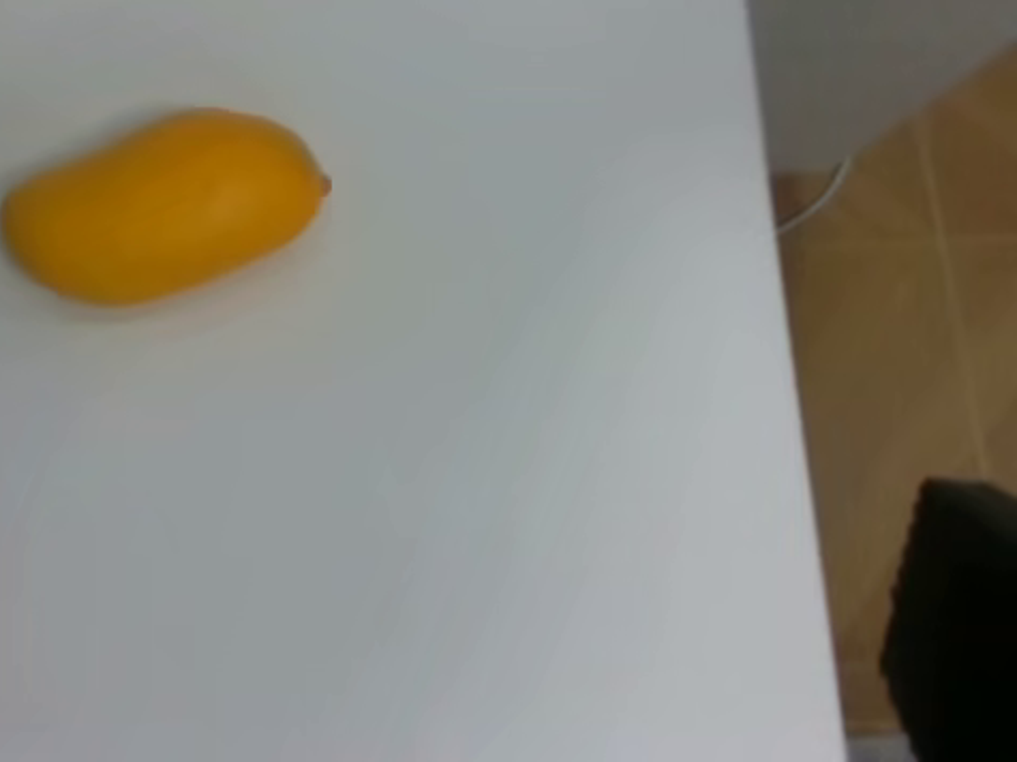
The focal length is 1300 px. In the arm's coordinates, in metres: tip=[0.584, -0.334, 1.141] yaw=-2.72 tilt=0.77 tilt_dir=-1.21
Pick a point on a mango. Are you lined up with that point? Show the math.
Mango: at (161, 200)
Where the gripper would land if lowered vertically: (246, 717)
Offset right in the image ≈ -0.036 m
Offset up in the image ≈ 0.176 m
Image right, in the arm's axes = (cos(yaw), sin(yaw)) = (cos(-2.72), sin(-2.72)) = (-0.912, -0.409)
Image up, in the arm's axes = (-sin(yaw), cos(yaw)) = (0.409, -0.912)
Move = offset right × image right + offset up × image up = -0.036 × (-0.912, -0.409) + 0.176 × (0.409, -0.912) = (0.105, -0.146) m
New position = tip + move = (0.584, -0.334) + (0.105, -0.146) = (0.689, -0.480) m
Distance to move = √(0.105² + (-0.146)²) = 0.180 m
Lined up (within 0.02 m)? 0.180 ≥ 0.02, so no
